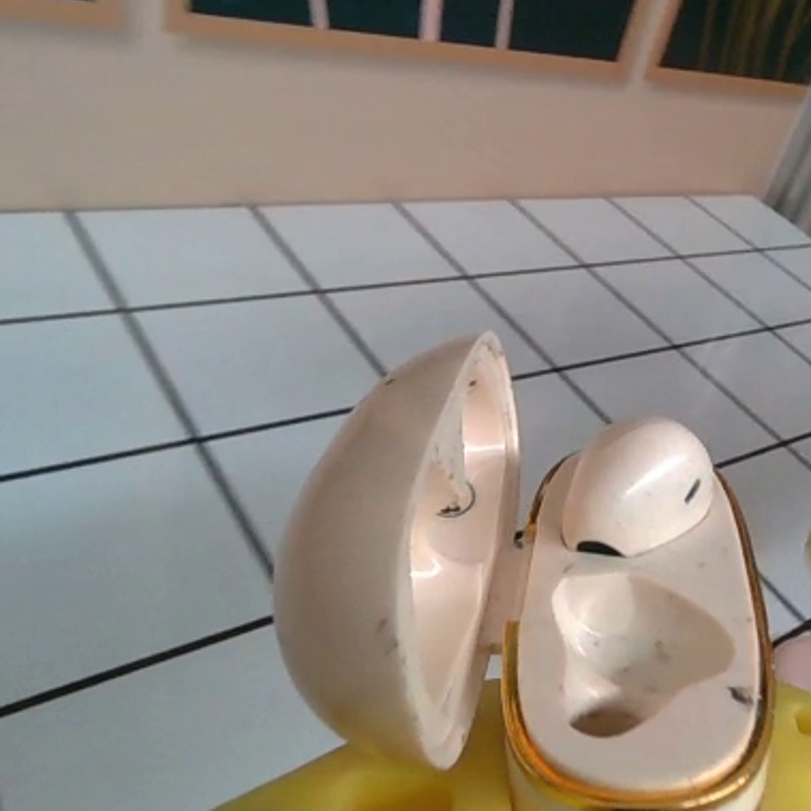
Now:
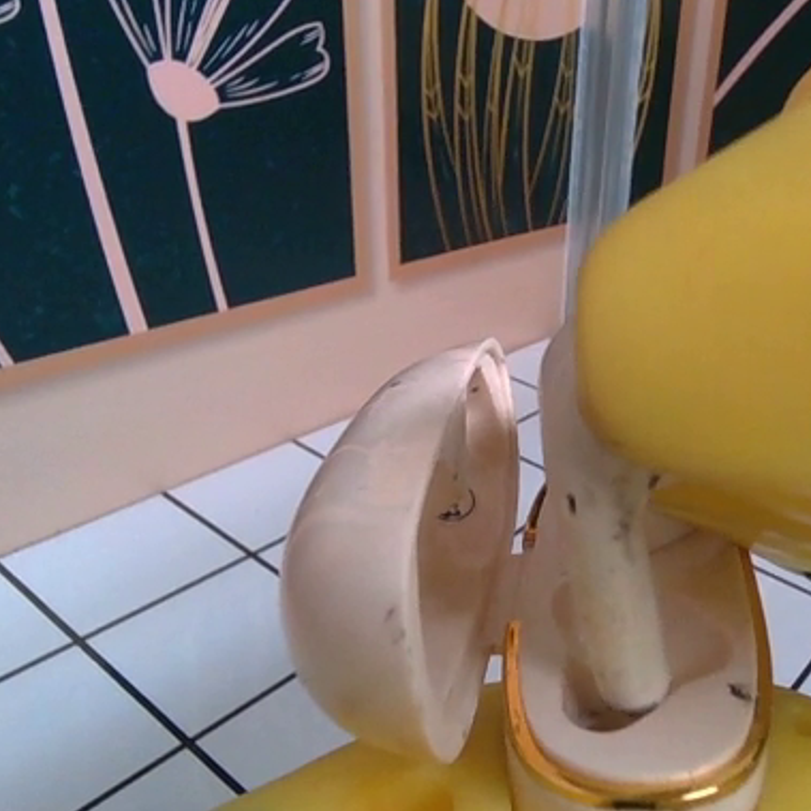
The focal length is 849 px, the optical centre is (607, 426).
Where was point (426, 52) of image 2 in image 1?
out of view
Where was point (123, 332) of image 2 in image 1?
[415, 35]
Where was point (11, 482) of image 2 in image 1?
[285, 140]
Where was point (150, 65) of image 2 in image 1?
out of view
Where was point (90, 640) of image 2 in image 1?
[326, 296]
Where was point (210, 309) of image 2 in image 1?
[488, 42]
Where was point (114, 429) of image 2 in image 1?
[377, 125]
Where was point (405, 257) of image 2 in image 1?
[664, 61]
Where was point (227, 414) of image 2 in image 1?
[468, 151]
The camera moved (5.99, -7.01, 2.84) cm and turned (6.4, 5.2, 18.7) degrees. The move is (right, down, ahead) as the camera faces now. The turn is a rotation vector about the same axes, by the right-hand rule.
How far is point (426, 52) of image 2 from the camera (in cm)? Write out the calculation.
Same point in image 1: out of view, so can't triangulate
Estimated depth ≈ 61.0 cm
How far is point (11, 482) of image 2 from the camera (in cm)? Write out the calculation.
Same point in image 1: (285, 140)
Lens distortion: too large to triangulate
Estimated depth ≈ 47.3 cm
